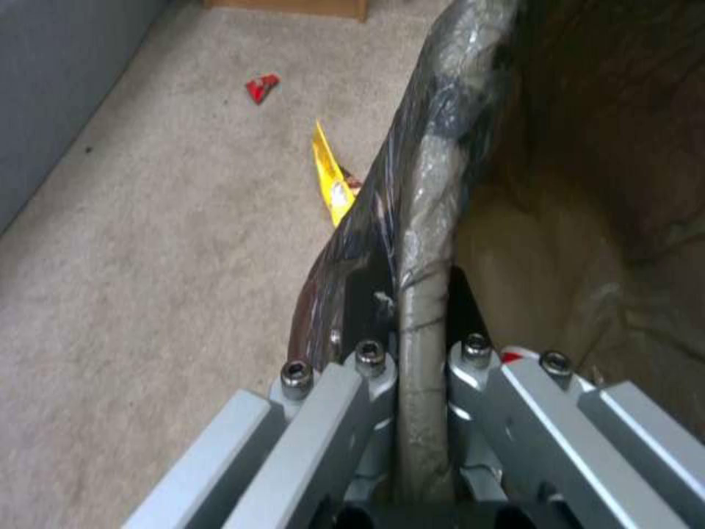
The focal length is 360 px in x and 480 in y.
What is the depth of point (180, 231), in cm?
52.9
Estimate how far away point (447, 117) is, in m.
0.10
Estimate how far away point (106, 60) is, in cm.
67.2
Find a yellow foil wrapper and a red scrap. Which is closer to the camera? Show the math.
Yellow foil wrapper: pixel (330, 184), depth ≈ 54.2 cm
Red scrap: pixel (261, 87), depth ≈ 69.7 cm
Compare the depths: 54.2 < 69.7
Closer: yellow foil wrapper
